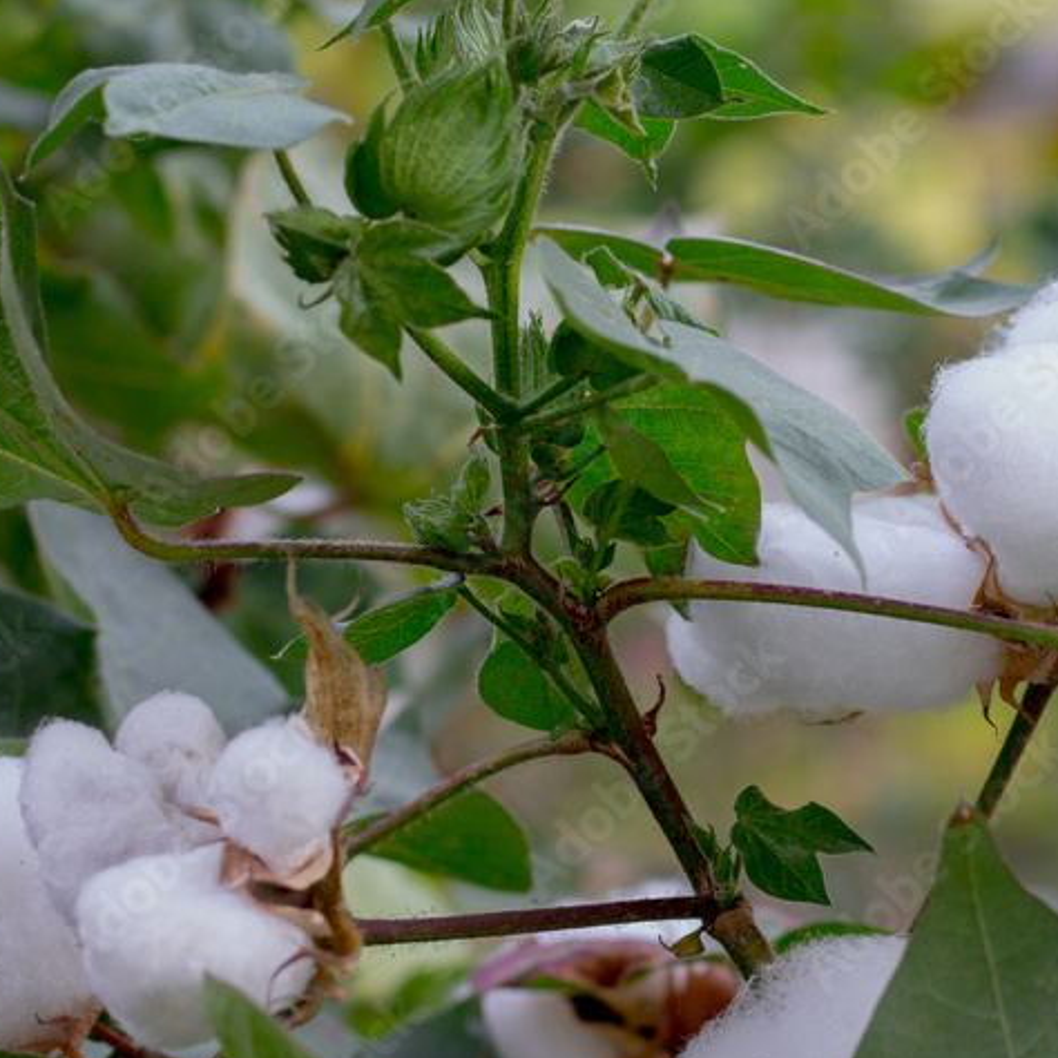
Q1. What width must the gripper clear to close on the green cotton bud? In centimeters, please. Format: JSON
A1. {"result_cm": 2.8}

